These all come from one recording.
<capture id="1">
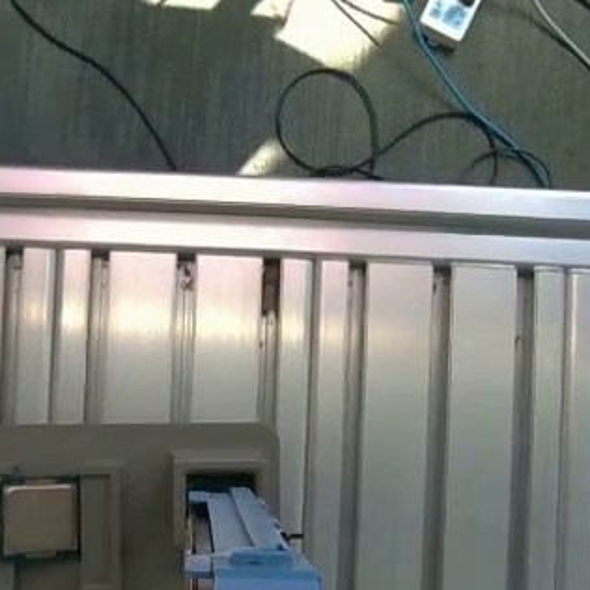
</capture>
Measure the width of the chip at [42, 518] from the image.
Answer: ~1.3 inches
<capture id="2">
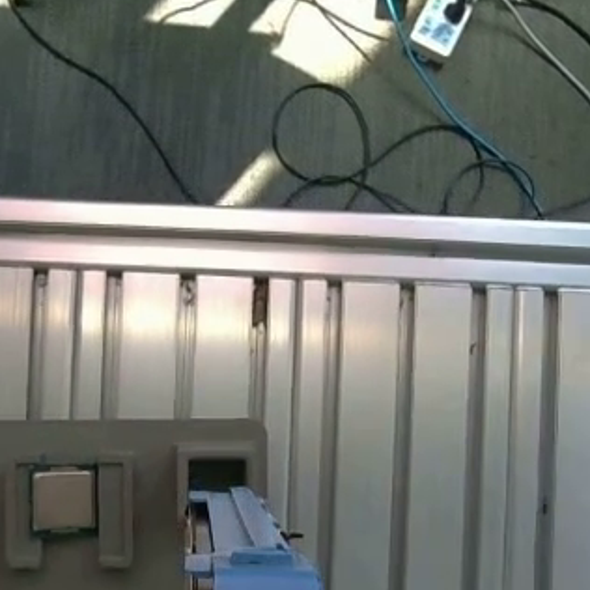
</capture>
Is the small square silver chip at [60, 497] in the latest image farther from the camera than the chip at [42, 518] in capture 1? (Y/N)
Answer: Y
